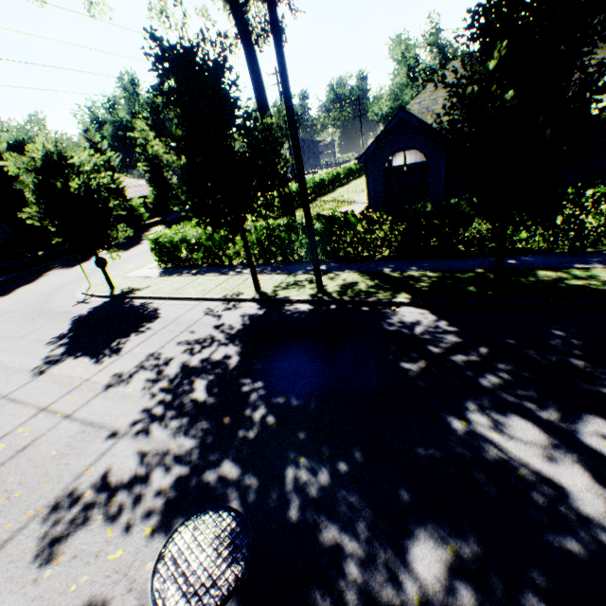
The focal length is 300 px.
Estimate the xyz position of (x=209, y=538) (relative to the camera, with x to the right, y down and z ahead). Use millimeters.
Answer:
(-1122, 2830, 3645)

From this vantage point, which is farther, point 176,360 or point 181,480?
point 176,360

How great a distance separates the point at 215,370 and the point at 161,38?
7.38m

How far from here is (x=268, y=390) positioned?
5875 millimetres

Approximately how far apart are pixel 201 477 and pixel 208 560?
3.68 ft

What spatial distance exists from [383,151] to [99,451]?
60.8ft

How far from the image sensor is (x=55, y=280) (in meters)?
18.4

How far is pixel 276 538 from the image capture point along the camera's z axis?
3.51m

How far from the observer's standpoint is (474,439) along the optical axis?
4.18 m

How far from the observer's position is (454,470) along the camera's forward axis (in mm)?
3852

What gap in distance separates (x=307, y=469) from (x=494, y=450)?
251 cm

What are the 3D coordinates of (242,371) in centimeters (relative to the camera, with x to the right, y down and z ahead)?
(-131, 149, 659)

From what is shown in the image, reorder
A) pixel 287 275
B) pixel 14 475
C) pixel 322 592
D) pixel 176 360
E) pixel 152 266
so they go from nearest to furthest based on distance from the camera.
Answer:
pixel 322 592, pixel 14 475, pixel 176 360, pixel 287 275, pixel 152 266

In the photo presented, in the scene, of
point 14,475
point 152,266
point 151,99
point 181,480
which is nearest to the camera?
point 181,480

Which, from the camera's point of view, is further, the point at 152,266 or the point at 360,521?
the point at 152,266

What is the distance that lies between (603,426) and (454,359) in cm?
213

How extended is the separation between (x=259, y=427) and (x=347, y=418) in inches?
57.4

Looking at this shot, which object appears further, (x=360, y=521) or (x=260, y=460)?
(x=260, y=460)

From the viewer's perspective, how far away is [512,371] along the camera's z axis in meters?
5.19

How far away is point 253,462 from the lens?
448 centimetres

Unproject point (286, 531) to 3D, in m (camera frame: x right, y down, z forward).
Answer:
(-0.19, 2.68, 3.56)

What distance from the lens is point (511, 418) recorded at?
4367 mm

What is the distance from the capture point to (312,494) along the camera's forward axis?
3.89 metres
